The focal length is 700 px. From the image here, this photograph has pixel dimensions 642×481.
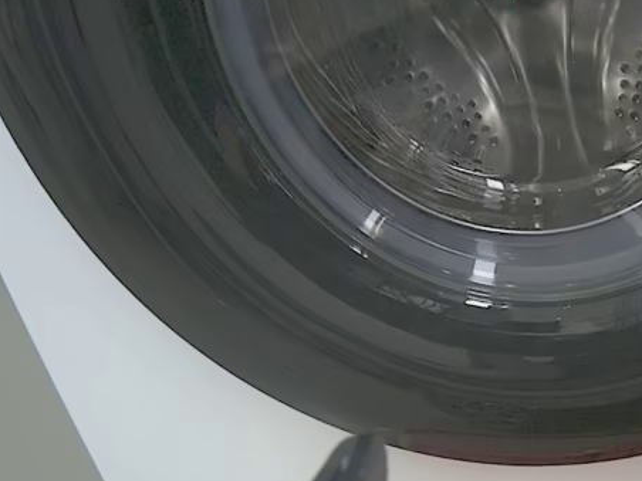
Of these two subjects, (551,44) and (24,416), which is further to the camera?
(24,416)

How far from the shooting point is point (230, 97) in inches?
14.27

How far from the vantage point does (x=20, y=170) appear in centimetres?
39.2

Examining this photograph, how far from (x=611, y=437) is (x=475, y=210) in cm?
14.7

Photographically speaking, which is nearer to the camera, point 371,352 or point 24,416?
point 371,352

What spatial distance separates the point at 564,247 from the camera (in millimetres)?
363

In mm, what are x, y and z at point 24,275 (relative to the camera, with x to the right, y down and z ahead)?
(-149, 21, 423)

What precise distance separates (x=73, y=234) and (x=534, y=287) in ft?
0.779

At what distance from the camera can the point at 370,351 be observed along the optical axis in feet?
1.213

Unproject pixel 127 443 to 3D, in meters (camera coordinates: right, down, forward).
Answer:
(-0.115, 0.127, 0.467)

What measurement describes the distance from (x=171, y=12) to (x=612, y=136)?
0.208m

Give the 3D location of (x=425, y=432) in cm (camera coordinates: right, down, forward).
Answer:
(5.5, 10.7, 37.9)

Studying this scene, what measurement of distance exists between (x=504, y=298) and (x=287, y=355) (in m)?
0.119

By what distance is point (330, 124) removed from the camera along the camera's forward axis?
1.211 ft

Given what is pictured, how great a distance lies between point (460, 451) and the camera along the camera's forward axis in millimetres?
382

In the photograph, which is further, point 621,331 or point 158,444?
point 158,444

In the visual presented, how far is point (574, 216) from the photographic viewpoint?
14.00 inches

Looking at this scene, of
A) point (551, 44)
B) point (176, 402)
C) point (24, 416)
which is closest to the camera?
point (551, 44)

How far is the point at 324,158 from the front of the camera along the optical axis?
14.79 inches

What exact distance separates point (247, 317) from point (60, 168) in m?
0.103

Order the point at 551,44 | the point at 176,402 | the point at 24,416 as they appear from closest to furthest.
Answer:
the point at 551,44
the point at 176,402
the point at 24,416

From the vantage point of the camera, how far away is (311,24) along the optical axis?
13.81 inches

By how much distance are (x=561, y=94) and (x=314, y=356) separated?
0.184 metres
